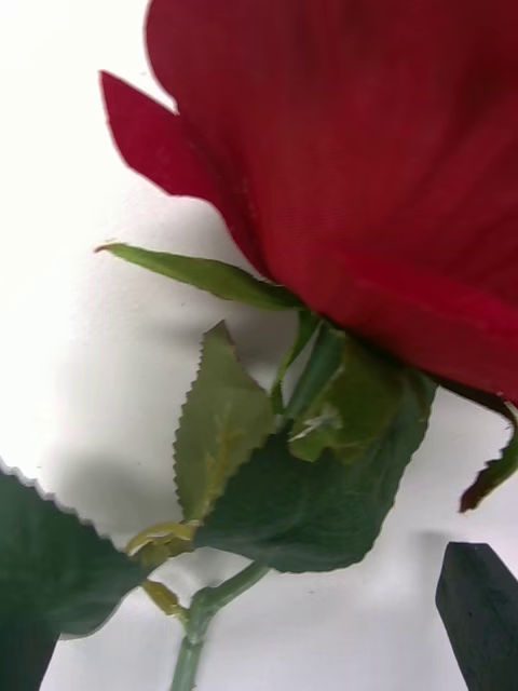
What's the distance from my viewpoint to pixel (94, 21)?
9.2 cm

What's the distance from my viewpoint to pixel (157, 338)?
10.4 cm

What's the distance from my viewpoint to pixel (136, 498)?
11.0 cm

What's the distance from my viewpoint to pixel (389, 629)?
12.2 cm

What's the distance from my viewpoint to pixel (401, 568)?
11.9 cm

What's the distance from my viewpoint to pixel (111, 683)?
11.9 cm

